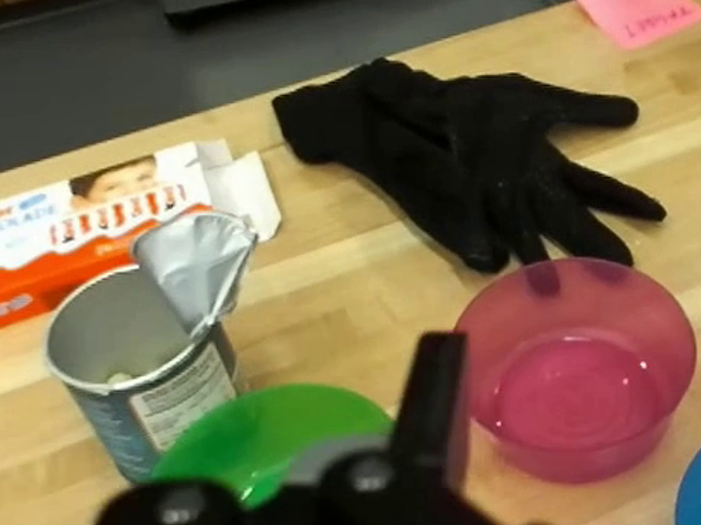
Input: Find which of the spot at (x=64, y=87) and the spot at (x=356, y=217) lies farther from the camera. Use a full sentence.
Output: Looking at the spot at (x=64, y=87) and the spot at (x=356, y=217), the one further back is the spot at (x=64, y=87).
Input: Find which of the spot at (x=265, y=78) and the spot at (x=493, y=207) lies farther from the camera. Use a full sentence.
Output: Looking at the spot at (x=265, y=78) and the spot at (x=493, y=207), the one further back is the spot at (x=265, y=78).
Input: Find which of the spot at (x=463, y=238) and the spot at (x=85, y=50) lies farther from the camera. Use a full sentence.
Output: Looking at the spot at (x=463, y=238) and the spot at (x=85, y=50), the one further back is the spot at (x=85, y=50).
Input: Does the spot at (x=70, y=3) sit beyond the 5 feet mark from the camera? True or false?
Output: true
